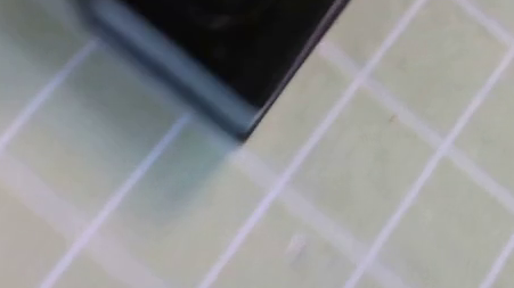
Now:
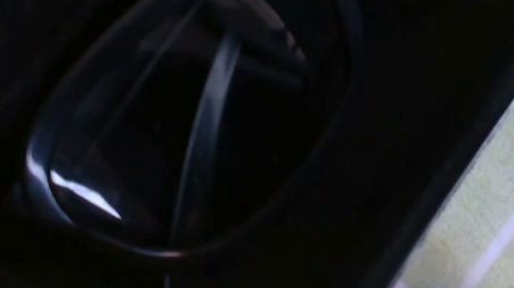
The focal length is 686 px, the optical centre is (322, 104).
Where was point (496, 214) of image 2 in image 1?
[392, 19]
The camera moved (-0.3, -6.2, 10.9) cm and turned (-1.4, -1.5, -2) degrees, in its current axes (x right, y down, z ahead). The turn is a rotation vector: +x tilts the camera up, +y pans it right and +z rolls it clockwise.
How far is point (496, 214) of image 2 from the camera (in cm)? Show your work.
Match in image 1: (392, 19)
Lens distortion: small
With the camera's turn undone = (392, 19) rotated by (1.4, 1.5, 2) degrees = (414, 4)
Parallax in y = 4 - 214 = -210 px
Pixels from centre = 4 - 104 = -100 px
Depth = (focal length * move down - pixels from centre * move ahead) / parallax = (686 * (-6.2) - (-100) * 10.9) / (-210) = (-4253.2 - (-1090)) / (-210) = -3163.2 / (-210) = 15.1 cm
